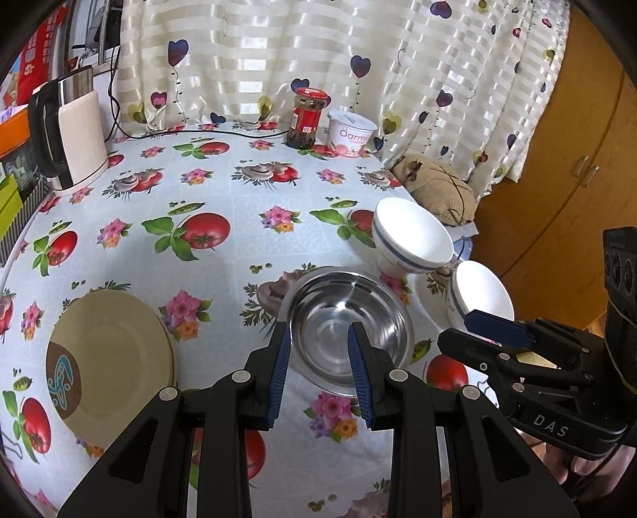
Give me the range from the camera to the spot at column 330, row 240. Spell it out.
thirty-three centimetres

Distance, the spot at column 449, row 347 to the spot at column 265, row 464? Spell it out.
seventeen centimetres

I'd like to know how much farther the spot at column 298, row 327 is than the spot at column 265, row 464 from where the camera is. Spell it out.
seven centimetres

The spot at column 298, row 327 and the spot at column 215, row 164: distance? Spell it out.
thirty-four centimetres

I want to know how far the spot at column 342, row 72 is from the camera. Spell it out.
forty-eight centimetres

Of the spot at column 215, row 164 and the spot at column 449, row 347, is the latter farther from the camera?
no

The spot at column 165, row 278 — depth? Spell it out.
twenty-four centimetres

